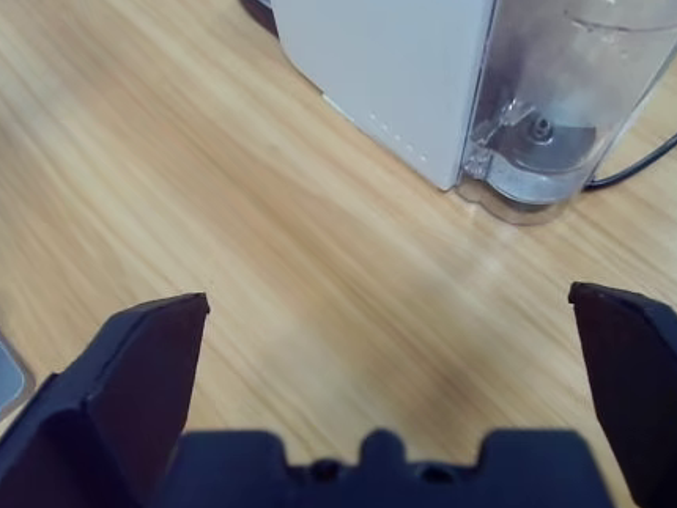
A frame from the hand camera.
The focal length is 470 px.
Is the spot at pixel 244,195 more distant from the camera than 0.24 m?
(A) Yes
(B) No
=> A
